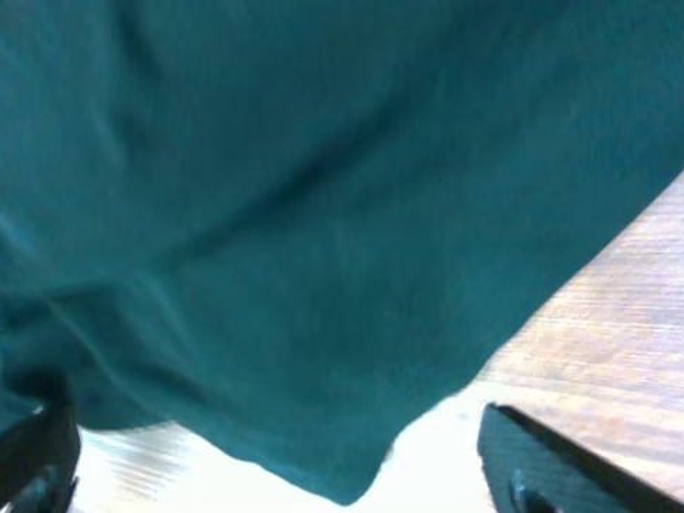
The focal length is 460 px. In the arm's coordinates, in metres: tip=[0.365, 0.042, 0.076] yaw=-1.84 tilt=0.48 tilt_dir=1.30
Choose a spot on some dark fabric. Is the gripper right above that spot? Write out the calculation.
Dark fabric: pixel (231, 208)
Spot straight below the gripper: (400, 268)
Error right in the picture ≈ -0.070 m
Error up in the picture ≈ 0.010 m
Picture right, in the arm's axes = (cos(yaw), sin(yaw)) = (cos(-1.84), sin(-1.84)) = (-0.266, -0.964)
Picture up, in the arm's axes = (-sin(yaw), cos(yaw)) = (0.964, -0.266)
Move = error right × picture right + error up × picture up = -0.070 × (-0.266, -0.964) + 0.010 × (0.964, -0.266) = (0.028, 0.065) m
Goal = tip + move = (0.365, 0.042) + (0.028, 0.065) = (0.393, 0.107) m
Length of the move = √(0.028² + 0.065²) = 0.071 m
Lined up (within 0.02 m)? 0.071 ≥ 0.02, so no
